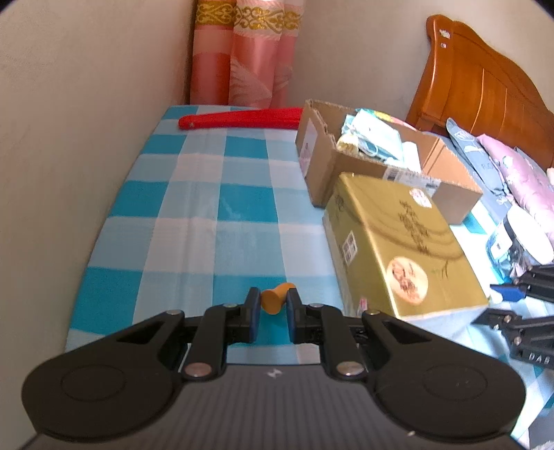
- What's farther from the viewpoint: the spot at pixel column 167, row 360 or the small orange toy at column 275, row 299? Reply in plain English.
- Of the pair the spot at pixel column 167, row 360 and the small orange toy at column 275, row 299, the one farther out is the small orange toy at column 275, row 299.
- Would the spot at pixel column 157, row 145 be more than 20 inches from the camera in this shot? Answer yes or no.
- No.
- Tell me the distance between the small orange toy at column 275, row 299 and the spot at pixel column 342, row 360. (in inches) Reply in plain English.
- The segment joining the small orange toy at column 275, row 299 and the spot at pixel column 342, row 360 has a length of 4 inches.
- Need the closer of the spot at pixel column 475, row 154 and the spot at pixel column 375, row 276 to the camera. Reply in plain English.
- In the depth comparison of the spot at pixel column 475, row 154 and the spot at pixel column 375, row 276, the closer one is the spot at pixel column 375, row 276.
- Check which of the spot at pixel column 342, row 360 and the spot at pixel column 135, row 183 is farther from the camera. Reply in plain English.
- When the spot at pixel column 342, row 360 and the spot at pixel column 135, row 183 are compared by camera distance, the farther is the spot at pixel column 135, row 183.
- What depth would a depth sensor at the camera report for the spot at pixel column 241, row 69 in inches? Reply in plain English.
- The distance from the camera to the spot at pixel column 241, row 69 is 17 inches.
